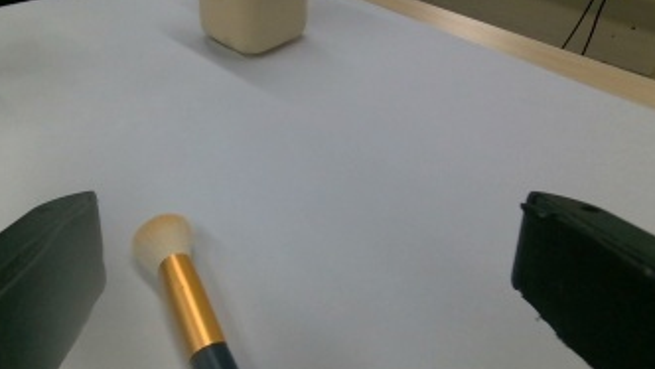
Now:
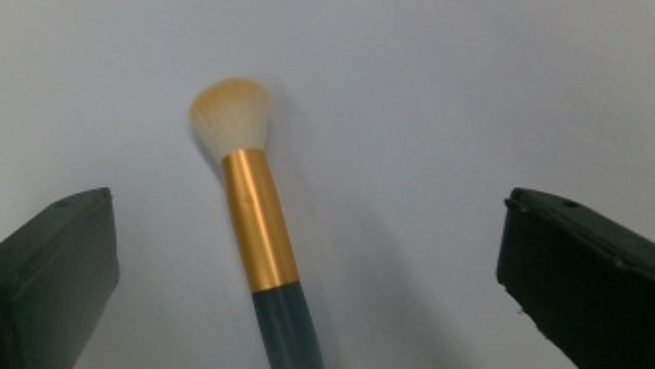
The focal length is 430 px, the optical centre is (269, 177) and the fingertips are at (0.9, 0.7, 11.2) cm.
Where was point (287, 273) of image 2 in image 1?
[217, 336]
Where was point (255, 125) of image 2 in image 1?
[183, 239]
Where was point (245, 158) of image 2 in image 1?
[176, 260]
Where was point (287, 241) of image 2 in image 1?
[213, 314]
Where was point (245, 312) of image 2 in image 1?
out of view
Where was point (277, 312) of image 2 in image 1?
[209, 368]
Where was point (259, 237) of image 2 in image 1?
[190, 312]
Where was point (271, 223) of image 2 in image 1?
[200, 302]
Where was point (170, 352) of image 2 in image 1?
out of view
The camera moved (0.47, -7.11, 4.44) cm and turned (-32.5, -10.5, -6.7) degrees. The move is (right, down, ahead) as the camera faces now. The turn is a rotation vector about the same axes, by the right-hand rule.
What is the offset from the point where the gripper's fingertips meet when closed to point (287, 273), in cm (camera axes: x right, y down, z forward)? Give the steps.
Same point in image 1: (217, 336)
Lens distortion: small
With the camera's turn undone = (217, 336) rotated by (32.5, 10.5, 6.7) degrees = (295, 81)
Shift in y = 81 - 273 = -192 px
Pixels from centre = 81 - 177 = -96 px
Depth = (focal length × move down - pixels from centre × move ahead) / shift = (430 × (-7.11) - (-96) × 4.44) / (-192) = (-3057.3 - (-426.24)) / (-192) = -2631.06 / (-192) = 13.7 cm
Right of the camera = (x - centre x) × depth / focal length = (287 - 269) × 13.7 / 430 = 0.6 cm
Down from the camera = (y - centre y) × depth / focal length = (273 - 177) × 13.7 / 430 = 3.1 cm
Offset = (right, down, depth) - fingertips = (0.6, 3.1, 13.7) - (0.9, 0.7, 11.2) = (-0.3, 2.4, 2.5) cm
Between the fingers? no
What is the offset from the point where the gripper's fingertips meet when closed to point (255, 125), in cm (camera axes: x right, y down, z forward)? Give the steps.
Same point in image 1: (183, 239)
Lens distortion: small
With the camera's turn undone = (183, 239) rotated by (32.5, 10.5, 6.7) degrees = (269, -23)
Shift in y = -23 - 125 = -148 px
Pixels from centre = -23 - 177 = -200 px
Depth = (focal length × move down - pixels from centre × move ahead) / shift = (430 × (-7.11) - (-200) × 4.44) / (-148) = (-3057.3 - (-888)) / (-148) = -2169.3 / (-148) = 14.7 cm
Right of the camera = (x - centre x) × depth / focal length = (255 - 269) × 14.7 / 430 = -0.5 cm
Down from the camera = (y - centre y) × depth / focal length = (125 - 177) × 14.7 / 430 = -1.8 cm
Offset = (right, down, depth) - fingertips = (-0.5, -1.8, 14.7) - (0.9, 0.7, 11.2) = (-1.4, -2.5, 3.5) cm
Between the fingers? no
